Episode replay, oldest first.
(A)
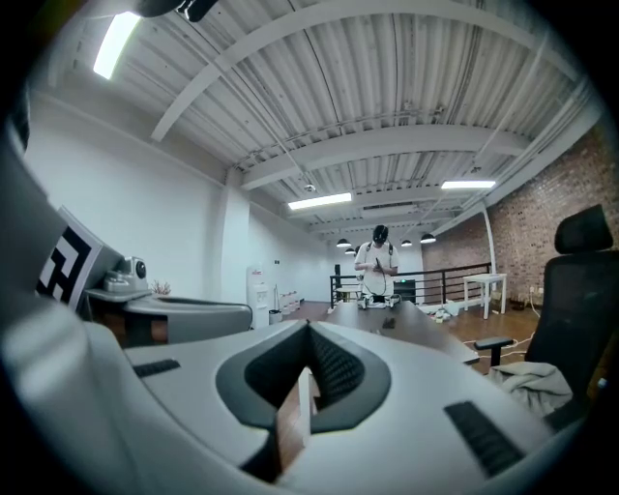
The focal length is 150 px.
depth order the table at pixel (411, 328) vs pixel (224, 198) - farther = pixel (224, 198)
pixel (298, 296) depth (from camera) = 4.43 m
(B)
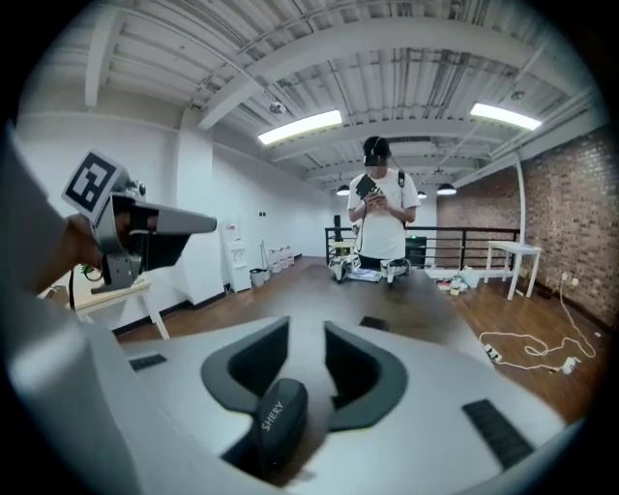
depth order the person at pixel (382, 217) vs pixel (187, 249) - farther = pixel (187, 249)
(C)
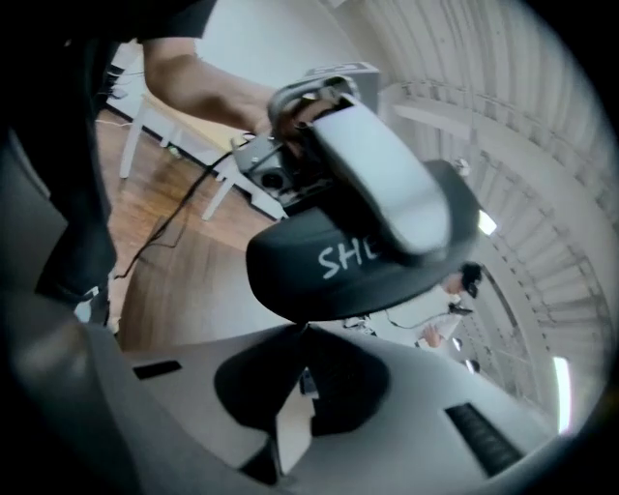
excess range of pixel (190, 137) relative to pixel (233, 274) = 0.87 m
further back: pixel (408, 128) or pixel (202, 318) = pixel (408, 128)
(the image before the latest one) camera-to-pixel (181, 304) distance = 1.66 m
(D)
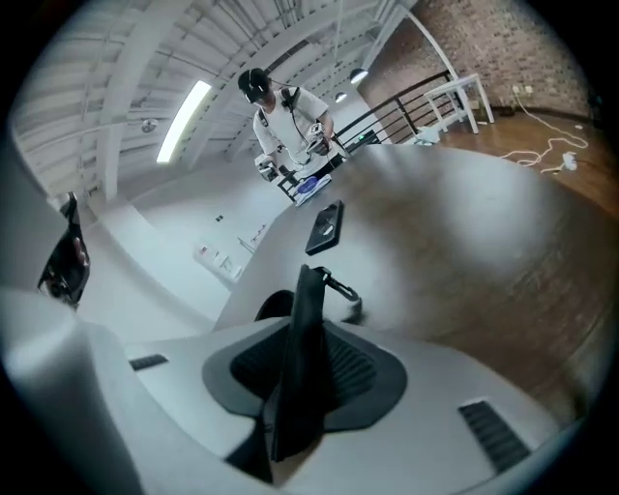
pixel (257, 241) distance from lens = 3.39 m
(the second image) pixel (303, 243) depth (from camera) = 4.81 m
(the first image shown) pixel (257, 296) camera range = 2.62 m
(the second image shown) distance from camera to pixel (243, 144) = 2.49 m
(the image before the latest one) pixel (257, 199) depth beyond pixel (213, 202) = 0.95 m
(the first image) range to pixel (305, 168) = 2.07 m
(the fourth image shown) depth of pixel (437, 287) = 0.10 m
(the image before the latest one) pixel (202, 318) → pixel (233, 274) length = 0.17 m
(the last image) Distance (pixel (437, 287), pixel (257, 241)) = 3.56 m
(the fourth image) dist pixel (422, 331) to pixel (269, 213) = 4.53 m
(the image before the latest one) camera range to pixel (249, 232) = 1.88 m
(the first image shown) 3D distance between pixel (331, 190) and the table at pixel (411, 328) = 3.21 m
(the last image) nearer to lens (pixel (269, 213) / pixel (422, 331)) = pixel (422, 331)
